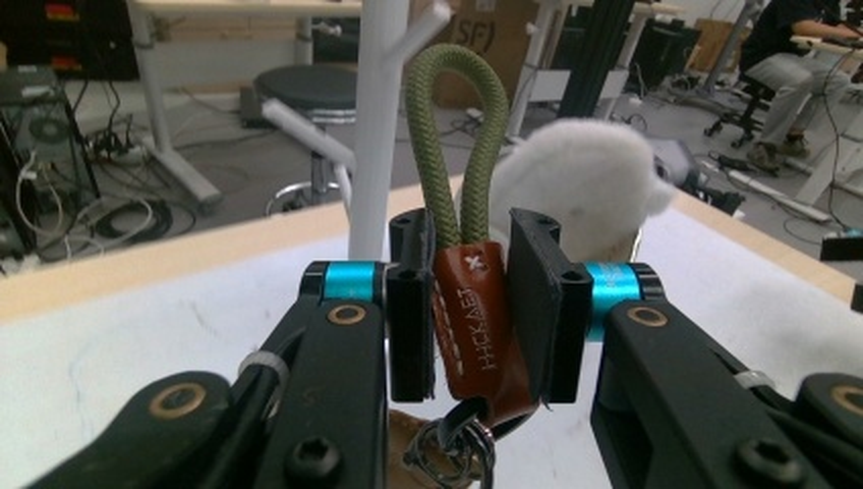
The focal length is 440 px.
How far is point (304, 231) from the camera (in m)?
0.404
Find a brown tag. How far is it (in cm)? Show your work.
Pixel: (483, 361)
Edges: (458, 248), (497, 423)
Size in pixels = √((497 - 458)² + (423 - 248)²) = 179 px
Real size ≈ 4.1 cm
Distance = focal length × real size / size in pixels = 440 × 4.1 / 179 = 10.1 cm
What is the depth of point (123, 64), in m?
2.156
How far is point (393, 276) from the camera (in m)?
0.085
